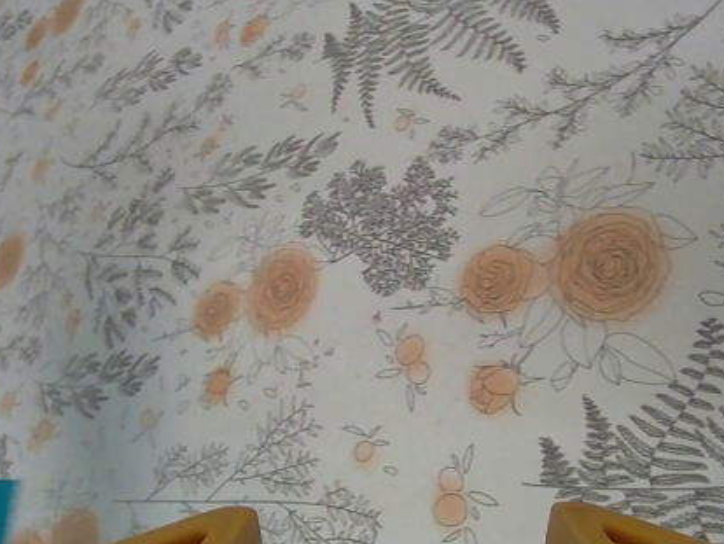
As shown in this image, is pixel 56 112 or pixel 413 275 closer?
pixel 413 275

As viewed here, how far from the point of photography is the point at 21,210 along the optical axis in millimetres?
488

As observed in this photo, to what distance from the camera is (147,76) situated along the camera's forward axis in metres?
0.443

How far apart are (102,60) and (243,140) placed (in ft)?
0.609

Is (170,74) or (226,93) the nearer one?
(226,93)

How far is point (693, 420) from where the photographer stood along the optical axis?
0.196m

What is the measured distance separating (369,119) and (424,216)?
62 millimetres

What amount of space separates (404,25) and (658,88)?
5.05 inches

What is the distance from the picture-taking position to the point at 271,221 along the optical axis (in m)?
0.332

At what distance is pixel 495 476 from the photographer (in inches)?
8.94

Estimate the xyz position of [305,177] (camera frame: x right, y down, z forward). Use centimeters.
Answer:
(-2.6, -4.4, 32.7)

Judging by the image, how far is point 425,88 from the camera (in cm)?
30.0

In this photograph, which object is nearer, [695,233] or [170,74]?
[695,233]

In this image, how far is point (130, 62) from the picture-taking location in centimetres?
46.2

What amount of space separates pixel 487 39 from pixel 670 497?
192mm

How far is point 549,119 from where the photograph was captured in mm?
258

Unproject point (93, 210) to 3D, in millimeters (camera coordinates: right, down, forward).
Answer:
(-164, -37, 432)

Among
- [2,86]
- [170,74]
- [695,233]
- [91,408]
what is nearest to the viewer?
[695,233]

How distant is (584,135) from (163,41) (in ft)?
0.986

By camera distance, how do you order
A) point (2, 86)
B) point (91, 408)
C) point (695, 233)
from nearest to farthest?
1. point (695, 233)
2. point (91, 408)
3. point (2, 86)

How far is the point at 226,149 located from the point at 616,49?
0.205 m

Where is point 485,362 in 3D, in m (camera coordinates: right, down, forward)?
(0.044, 0.032, 0.243)

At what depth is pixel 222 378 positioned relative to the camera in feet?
1.046
